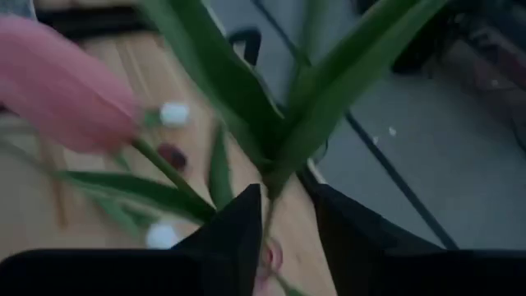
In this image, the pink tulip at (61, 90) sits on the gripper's left.
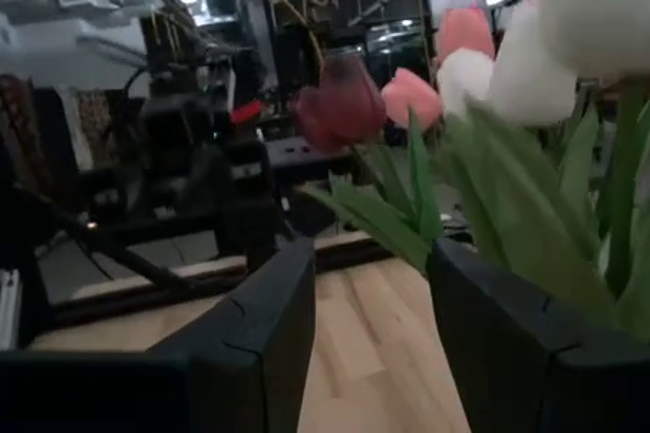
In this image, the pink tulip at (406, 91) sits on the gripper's right.
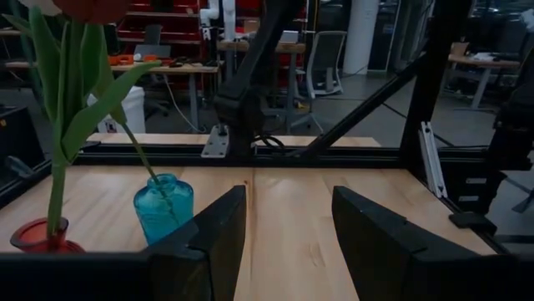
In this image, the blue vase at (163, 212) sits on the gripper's left.
